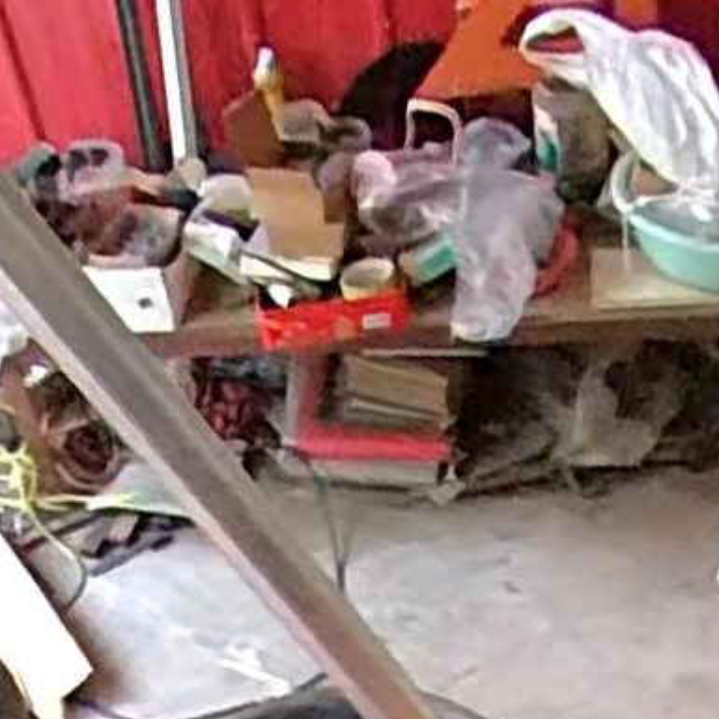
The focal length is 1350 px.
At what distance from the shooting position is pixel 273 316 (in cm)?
224.8

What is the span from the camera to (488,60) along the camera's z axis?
272.2 cm

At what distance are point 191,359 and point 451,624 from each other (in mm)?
696

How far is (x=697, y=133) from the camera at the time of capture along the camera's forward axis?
7.801 ft

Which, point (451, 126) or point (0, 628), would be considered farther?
point (451, 126)

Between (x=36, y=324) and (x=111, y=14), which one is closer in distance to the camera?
(x=36, y=324)

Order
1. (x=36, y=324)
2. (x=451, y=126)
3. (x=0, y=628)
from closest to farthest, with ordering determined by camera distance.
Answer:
(x=36, y=324) < (x=0, y=628) < (x=451, y=126)

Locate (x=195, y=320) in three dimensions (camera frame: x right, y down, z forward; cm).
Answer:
(-28.6, -6.6, 237.5)

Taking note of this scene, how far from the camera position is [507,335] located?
2224mm

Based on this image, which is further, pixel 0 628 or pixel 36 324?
pixel 0 628

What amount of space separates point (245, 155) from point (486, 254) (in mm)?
492

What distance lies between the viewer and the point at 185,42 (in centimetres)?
246.0

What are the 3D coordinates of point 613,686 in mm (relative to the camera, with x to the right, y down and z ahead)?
(386, 496, 2003)

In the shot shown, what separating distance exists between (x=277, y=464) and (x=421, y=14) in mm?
968

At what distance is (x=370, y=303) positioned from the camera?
2254mm

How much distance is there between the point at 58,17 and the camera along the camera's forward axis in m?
2.579

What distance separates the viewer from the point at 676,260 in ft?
7.421

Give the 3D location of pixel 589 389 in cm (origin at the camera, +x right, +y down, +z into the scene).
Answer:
(41.1, 5.5, 241.5)

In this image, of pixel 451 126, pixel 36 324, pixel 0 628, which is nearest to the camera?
pixel 36 324

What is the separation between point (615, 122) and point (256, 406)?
878 mm

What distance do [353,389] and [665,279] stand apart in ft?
1.936

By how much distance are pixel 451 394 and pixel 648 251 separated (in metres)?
0.449

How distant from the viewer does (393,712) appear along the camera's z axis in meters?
0.478
